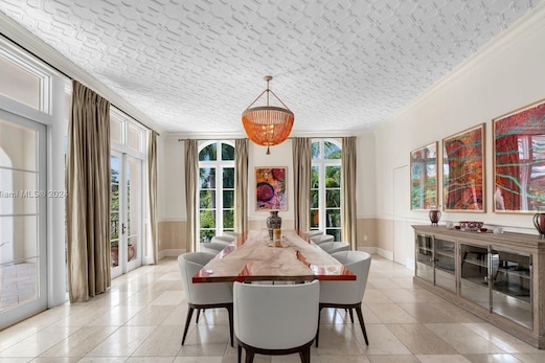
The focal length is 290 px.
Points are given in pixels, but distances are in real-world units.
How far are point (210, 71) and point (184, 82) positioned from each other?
0.57 meters

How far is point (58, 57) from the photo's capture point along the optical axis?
139 inches

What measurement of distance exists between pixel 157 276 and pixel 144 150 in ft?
9.23

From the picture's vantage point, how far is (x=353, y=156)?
734 cm

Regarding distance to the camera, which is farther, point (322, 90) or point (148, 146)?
point (148, 146)

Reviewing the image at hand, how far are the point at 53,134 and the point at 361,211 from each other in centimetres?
634

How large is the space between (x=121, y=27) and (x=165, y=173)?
4.76m

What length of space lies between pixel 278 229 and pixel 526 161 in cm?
270

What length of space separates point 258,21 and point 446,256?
3693mm

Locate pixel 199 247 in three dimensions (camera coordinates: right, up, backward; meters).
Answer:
(-1.84, -1.66, -7.22)

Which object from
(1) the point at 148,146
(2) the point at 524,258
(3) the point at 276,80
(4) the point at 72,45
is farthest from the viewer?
(1) the point at 148,146

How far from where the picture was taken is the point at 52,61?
139 inches

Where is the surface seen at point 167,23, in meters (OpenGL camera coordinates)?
(-1.04, 1.55, -2.95)

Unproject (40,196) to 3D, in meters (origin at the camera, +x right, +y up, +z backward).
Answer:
(-2.82, -0.18, -3.51)

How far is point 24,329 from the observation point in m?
2.95

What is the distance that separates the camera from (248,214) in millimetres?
7250

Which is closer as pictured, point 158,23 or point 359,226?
point 158,23

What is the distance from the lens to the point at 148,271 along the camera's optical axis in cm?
566

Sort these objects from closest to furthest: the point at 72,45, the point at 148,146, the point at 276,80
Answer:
the point at 72,45, the point at 276,80, the point at 148,146

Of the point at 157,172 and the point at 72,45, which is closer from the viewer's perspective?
the point at 72,45

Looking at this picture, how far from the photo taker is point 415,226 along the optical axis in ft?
15.2

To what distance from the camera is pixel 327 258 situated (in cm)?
259

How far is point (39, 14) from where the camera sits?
278 centimetres
